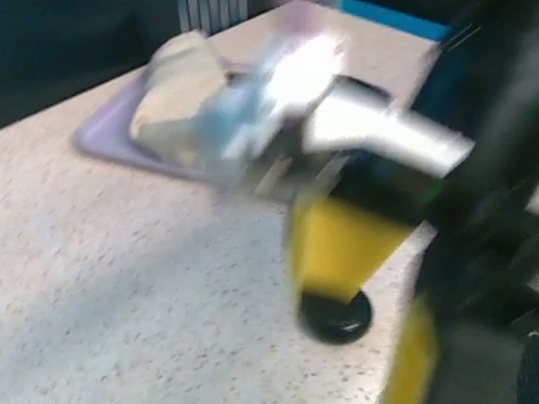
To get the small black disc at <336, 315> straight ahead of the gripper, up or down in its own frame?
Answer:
down
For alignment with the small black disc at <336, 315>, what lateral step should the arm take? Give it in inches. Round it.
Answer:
right 3
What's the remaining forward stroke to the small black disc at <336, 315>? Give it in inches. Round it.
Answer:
10
